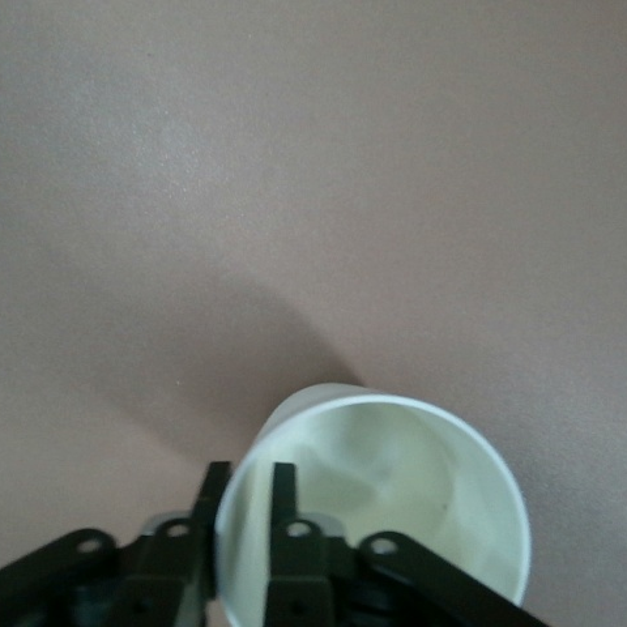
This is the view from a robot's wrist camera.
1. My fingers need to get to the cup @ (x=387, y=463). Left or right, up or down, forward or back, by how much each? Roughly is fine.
right: 5 centimetres, up: 0 centimetres, forward: 3 centimetres
